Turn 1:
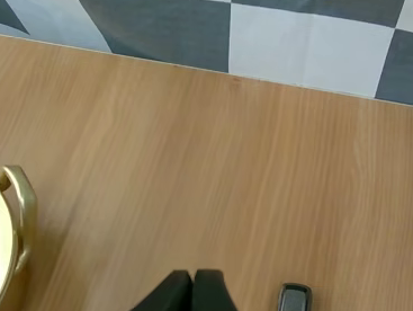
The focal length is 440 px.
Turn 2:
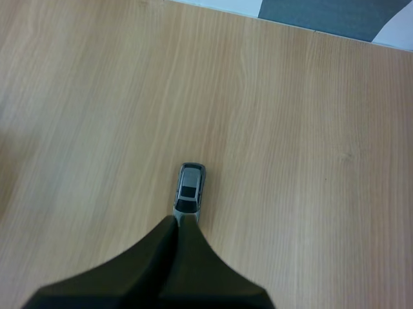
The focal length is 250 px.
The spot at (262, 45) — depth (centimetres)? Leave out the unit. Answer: 30.9
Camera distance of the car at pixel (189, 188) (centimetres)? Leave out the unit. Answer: 24.1
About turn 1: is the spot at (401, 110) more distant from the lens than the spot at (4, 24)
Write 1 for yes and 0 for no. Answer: 0
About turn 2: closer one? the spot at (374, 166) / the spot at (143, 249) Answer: spot at (143, 249)
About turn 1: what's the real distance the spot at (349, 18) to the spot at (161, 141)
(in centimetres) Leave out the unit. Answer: 21.2
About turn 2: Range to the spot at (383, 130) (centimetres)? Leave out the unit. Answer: 29.8
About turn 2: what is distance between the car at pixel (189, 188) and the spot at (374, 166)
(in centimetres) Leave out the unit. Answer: 21.6
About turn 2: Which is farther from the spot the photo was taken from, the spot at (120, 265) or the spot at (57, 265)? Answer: spot at (57, 265)
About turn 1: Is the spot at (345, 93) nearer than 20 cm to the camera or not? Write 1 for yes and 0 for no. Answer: 0
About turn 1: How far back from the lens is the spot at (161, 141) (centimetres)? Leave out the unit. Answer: 43.9
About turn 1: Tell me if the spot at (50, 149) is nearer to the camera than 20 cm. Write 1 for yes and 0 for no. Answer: 0
